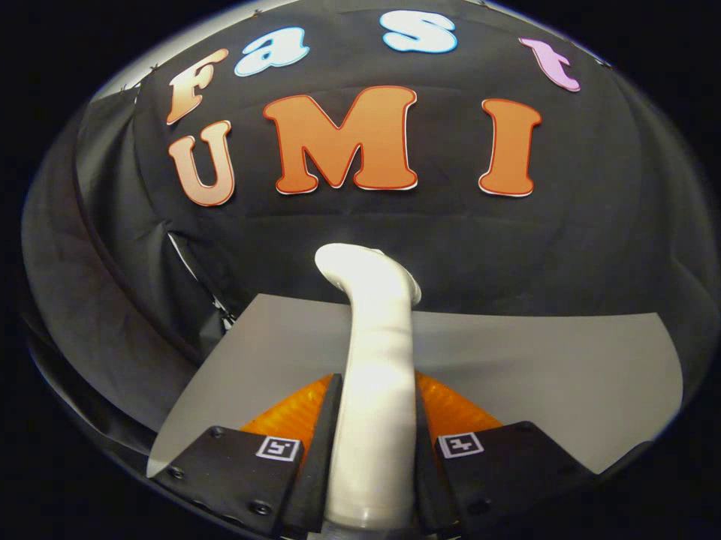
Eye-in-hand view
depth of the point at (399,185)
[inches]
24.5 in.
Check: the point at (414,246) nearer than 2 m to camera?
Yes.
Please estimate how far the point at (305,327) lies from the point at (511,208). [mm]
671 mm.
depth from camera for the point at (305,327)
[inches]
9.1 in.
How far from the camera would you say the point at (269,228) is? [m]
0.785 m.
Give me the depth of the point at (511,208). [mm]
597 mm.
